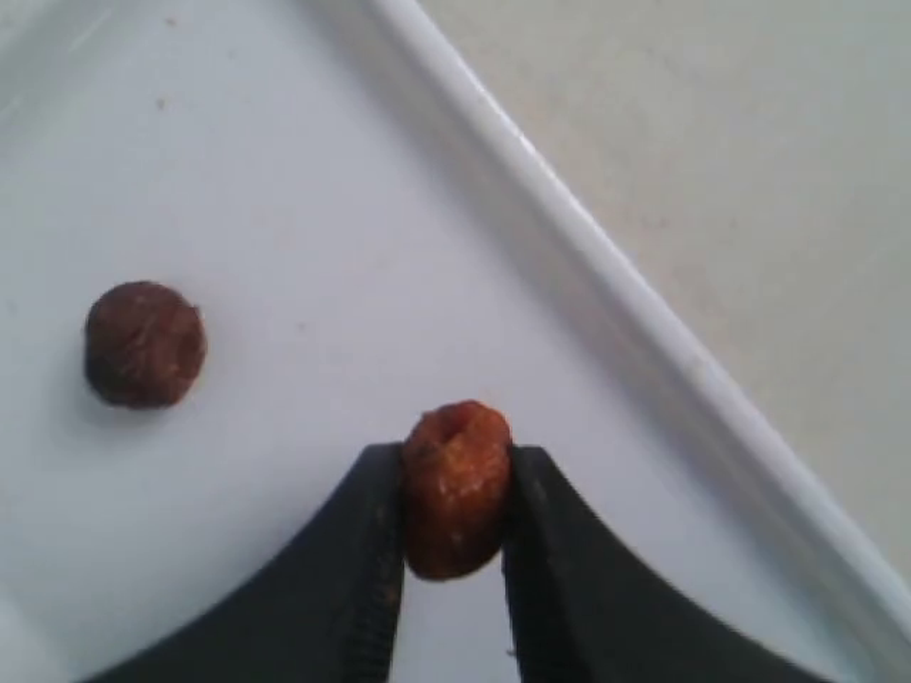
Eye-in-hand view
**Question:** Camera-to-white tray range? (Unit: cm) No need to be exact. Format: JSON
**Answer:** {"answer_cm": 15}

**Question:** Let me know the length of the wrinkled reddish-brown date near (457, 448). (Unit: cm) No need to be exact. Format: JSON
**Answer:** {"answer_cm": 3}

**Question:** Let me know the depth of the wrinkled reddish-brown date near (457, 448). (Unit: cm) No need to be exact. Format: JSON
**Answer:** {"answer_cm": 11}

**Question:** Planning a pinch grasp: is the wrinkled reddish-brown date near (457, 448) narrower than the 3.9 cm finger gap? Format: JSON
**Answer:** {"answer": true}

